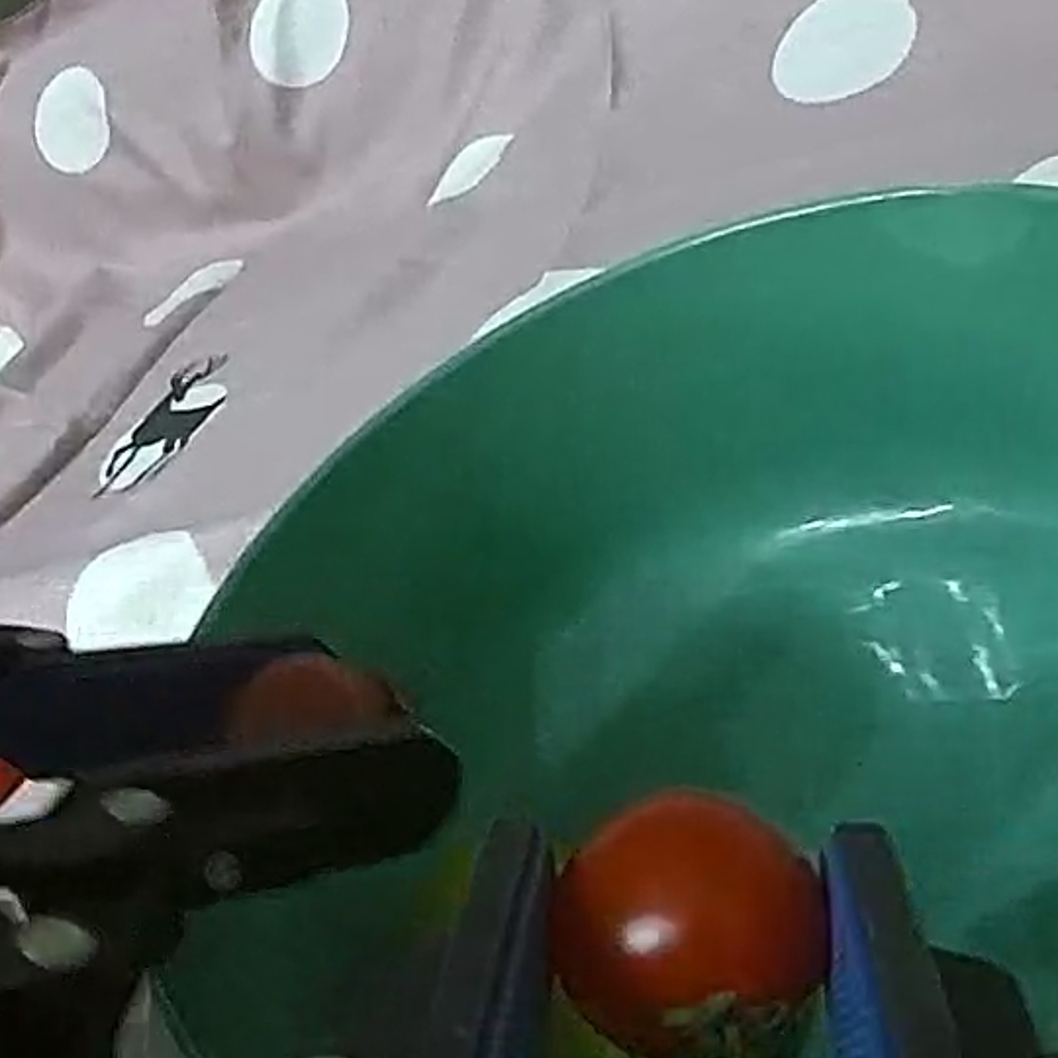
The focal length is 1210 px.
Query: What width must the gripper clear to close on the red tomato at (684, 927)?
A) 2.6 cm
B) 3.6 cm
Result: A
